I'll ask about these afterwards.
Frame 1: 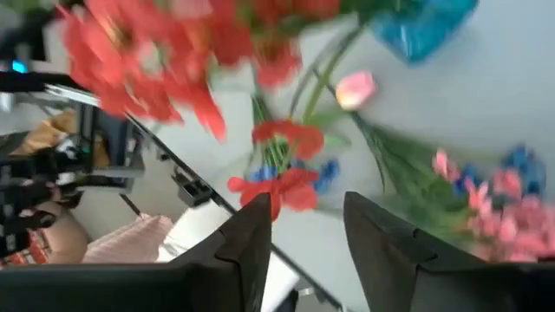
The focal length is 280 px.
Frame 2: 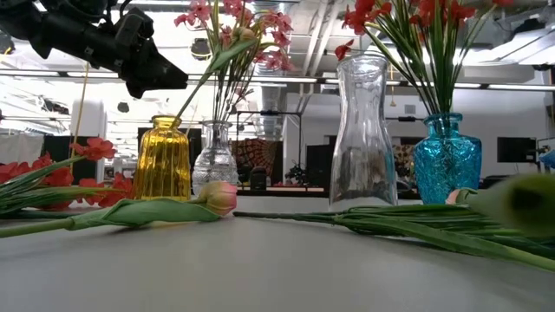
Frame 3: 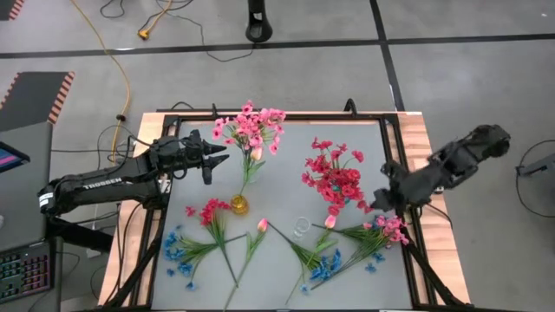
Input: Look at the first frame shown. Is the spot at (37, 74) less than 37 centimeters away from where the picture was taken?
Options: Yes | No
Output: No
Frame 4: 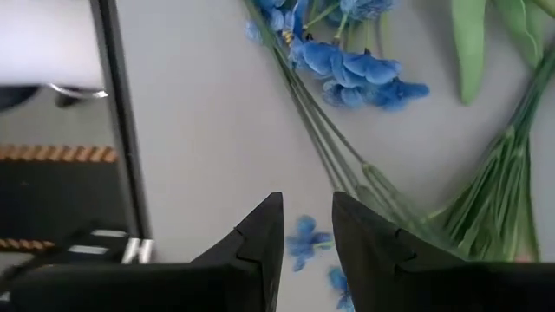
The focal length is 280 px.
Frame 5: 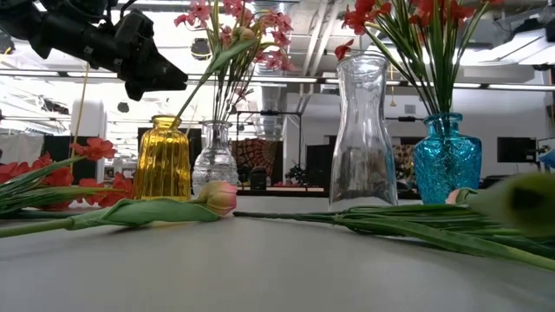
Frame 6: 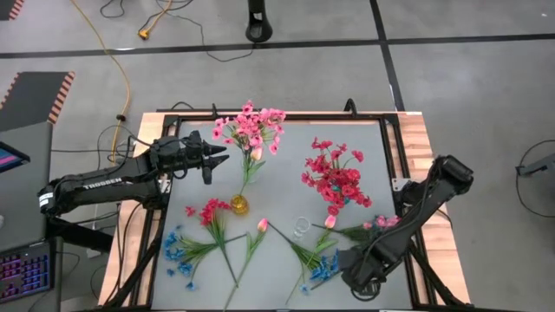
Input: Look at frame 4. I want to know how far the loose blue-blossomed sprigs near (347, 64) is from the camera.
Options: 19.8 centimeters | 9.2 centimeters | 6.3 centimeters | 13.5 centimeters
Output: 13.5 centimeters
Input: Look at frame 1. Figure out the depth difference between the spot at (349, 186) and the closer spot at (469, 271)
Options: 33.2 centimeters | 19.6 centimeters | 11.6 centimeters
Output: 33.2 centimeters
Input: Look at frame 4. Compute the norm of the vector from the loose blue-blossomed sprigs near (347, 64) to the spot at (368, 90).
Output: 2.9 centimeters
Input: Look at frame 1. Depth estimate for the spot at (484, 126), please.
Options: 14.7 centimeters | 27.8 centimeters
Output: 27.8 centimeters
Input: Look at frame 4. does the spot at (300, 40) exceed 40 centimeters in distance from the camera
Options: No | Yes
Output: No
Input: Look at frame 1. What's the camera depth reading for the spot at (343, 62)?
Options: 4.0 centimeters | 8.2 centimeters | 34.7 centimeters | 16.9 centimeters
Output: 34.7 centimeters
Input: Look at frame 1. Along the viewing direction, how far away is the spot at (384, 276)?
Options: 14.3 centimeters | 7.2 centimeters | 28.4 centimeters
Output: 7.2 centimeters
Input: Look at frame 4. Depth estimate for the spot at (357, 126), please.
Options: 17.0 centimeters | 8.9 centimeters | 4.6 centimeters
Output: 17.0 centimeters
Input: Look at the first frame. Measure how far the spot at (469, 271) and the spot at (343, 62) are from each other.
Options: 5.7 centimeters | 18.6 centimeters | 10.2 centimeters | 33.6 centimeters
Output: 33.6 centimeters
